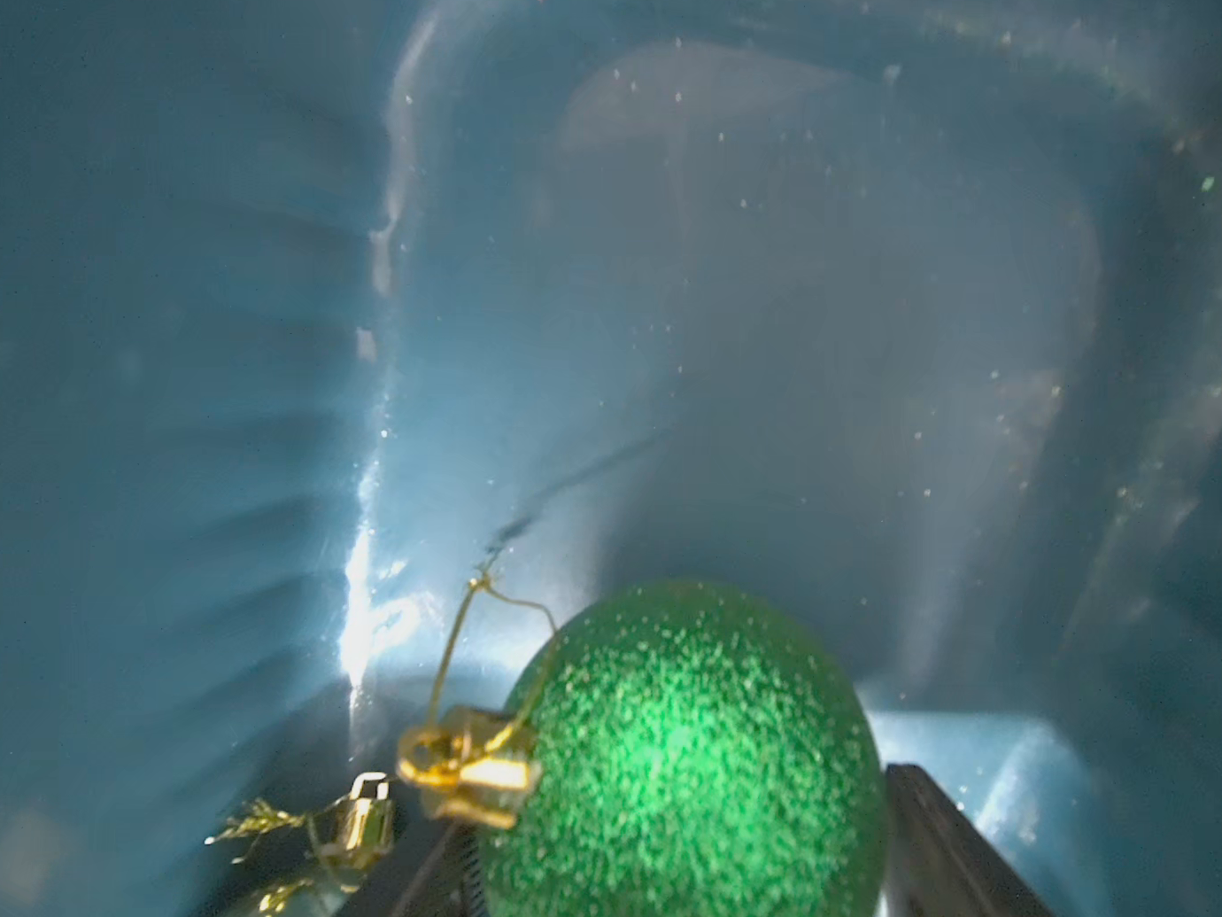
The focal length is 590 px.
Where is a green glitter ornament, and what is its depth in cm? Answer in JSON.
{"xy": [702, 827], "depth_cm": 7.1}
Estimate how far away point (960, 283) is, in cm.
9.6
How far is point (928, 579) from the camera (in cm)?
10.6
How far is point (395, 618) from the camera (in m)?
0.12
